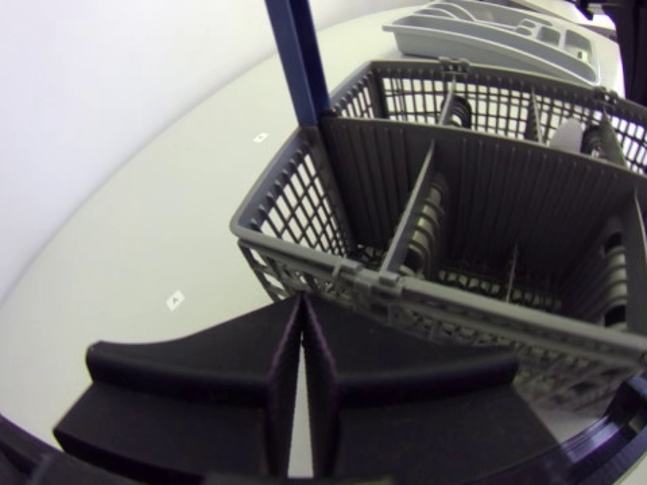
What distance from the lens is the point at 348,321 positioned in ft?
0.248

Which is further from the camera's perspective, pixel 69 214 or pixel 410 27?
pixel 69 214

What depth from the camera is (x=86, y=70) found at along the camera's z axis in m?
0.345

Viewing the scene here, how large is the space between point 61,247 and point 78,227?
49mm

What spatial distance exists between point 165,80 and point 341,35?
400 mm

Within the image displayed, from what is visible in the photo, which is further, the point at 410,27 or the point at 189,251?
the point at 410,27

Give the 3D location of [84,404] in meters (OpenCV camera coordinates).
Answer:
(-0.037, 0.027, 0.033)

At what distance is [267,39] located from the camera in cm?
58.8

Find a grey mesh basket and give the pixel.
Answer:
[293,202]

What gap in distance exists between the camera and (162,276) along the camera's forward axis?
10.73 inches

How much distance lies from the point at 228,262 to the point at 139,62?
0.452m

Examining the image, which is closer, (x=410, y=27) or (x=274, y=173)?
(x=274, y=173)

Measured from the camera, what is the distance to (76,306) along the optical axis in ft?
0.919

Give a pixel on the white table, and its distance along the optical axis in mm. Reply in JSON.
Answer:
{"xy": [132, 222], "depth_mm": 345}

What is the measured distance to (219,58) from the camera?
0.528 metres

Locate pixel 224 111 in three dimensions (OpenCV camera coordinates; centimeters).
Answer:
(-16.7, -22.3, 46.6)

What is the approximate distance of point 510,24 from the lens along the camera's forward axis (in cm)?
42.4

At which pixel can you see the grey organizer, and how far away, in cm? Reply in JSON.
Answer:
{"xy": [491, 33], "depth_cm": 34.6}

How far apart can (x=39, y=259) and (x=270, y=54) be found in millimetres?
668

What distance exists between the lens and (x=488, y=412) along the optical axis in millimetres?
38

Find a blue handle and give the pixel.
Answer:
(297, 61)
